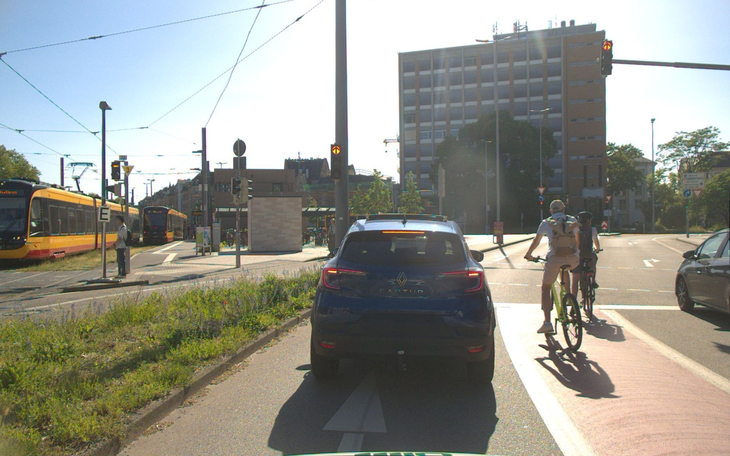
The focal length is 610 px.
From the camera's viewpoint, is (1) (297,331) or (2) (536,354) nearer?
(2) (536,354)

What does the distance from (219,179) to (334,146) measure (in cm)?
5683

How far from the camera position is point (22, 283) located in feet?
58.4

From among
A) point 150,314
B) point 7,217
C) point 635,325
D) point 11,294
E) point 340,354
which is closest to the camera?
point 340,354

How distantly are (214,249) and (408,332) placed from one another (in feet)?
93.0

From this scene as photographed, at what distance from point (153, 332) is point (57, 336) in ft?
3.81

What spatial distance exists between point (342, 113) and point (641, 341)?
8973 millimetres

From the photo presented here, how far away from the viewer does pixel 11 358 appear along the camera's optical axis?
20.3 feet

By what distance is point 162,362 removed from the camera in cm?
599

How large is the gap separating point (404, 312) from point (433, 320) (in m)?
0.28

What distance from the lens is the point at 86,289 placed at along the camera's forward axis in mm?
15424

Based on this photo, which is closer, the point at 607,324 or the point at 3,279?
the point at 607,324

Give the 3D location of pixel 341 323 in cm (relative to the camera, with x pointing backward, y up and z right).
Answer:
(-565, -87, -27)

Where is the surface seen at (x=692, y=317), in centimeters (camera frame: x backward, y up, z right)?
(-1021, -148, 535)

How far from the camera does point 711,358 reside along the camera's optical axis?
7129 mm

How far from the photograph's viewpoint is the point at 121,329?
24.8 feet

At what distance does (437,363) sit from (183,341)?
2.87 metres

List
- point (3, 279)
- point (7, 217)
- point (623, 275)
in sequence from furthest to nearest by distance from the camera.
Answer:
point (7, 217)
point (3, 279)
point (623, 275)

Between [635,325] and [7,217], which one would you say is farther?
[7,217]

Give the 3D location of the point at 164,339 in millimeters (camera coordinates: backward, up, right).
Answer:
(-7122, -1270, -2390)

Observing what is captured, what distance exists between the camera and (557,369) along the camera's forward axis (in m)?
6.54

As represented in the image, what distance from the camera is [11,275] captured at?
69.1ft

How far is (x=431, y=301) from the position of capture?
5530 mm
